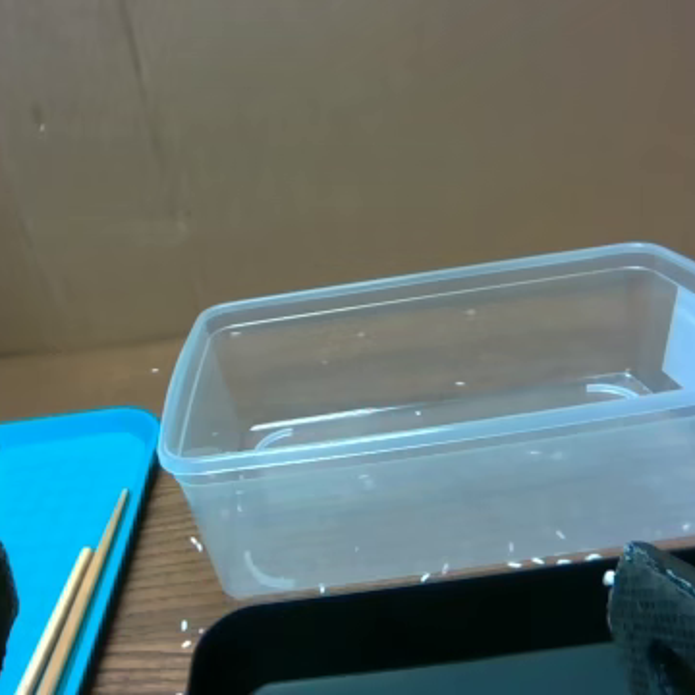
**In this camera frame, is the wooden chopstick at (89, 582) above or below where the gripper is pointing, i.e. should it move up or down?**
Down, as the camera sees it.

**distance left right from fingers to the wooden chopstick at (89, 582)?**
Roughly 12.2 centimeters to the left.

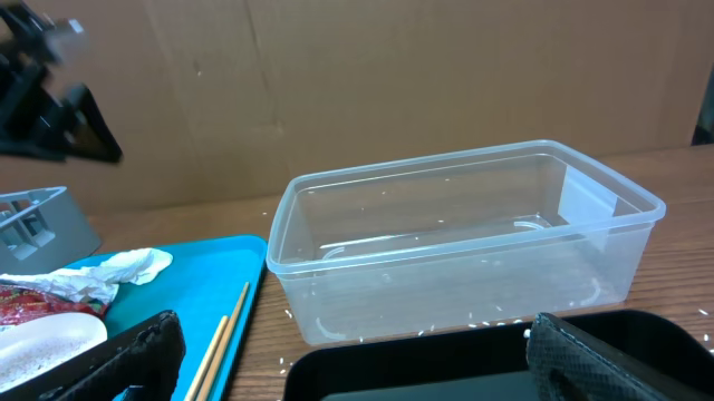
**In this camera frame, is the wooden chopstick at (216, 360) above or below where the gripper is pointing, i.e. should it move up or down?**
Down, as the camera sees it.

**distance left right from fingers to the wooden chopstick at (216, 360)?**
Roughly 12.2 centimeters to the left.

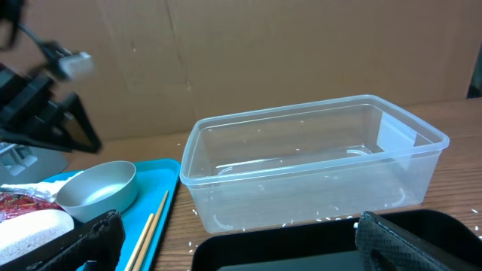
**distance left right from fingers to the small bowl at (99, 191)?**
Roughly 25.7 centimeters to the left.

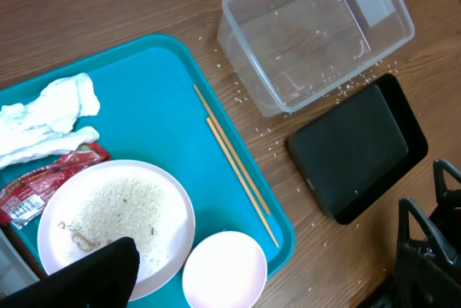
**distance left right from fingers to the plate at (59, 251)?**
Roughly 26.2 centimeters to the left.

